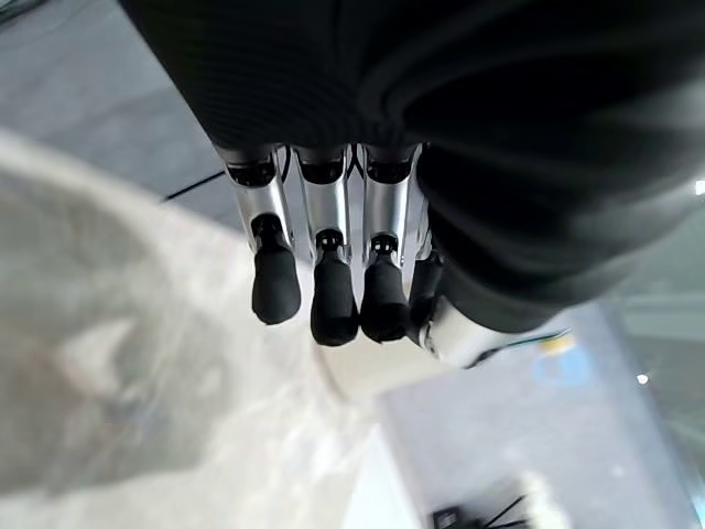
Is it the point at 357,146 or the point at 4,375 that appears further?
the point at 357,146

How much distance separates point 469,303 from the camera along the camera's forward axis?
8.9 centimetres

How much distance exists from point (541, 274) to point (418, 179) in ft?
0.10

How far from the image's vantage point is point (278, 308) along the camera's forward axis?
12.3 cm

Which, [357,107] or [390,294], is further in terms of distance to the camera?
[390,294]

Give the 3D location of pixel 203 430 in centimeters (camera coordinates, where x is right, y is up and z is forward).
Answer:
(-5.5, -5.1, 12.1)

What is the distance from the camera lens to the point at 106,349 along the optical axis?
0.10 meters

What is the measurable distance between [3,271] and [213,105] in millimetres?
64

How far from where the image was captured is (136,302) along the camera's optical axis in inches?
4.47

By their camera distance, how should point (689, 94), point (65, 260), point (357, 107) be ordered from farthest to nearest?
point (65, 260) > point (357, 107) > point (689, 94)

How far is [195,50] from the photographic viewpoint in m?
0.06

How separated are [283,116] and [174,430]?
3.95 inches

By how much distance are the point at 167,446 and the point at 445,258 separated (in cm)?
10.0

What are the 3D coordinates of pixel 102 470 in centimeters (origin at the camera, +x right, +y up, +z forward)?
(-6.5, -4.7, 8.6)

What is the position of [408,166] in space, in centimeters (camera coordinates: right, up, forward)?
(1.7, 4.3, 12.4)

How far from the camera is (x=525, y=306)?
7.6 cm

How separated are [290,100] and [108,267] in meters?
0.08

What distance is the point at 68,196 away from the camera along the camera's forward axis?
10.6 cm

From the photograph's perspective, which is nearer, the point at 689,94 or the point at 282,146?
the point at 689,94

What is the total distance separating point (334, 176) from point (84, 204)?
83 mm

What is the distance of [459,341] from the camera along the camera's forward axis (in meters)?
0.11

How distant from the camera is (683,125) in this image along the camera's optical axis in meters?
0.04

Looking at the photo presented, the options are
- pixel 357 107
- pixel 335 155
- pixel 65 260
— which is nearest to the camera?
pixel 357 107
